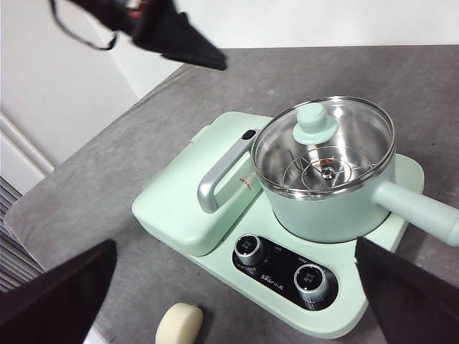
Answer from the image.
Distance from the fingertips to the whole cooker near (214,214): 30.0cm.
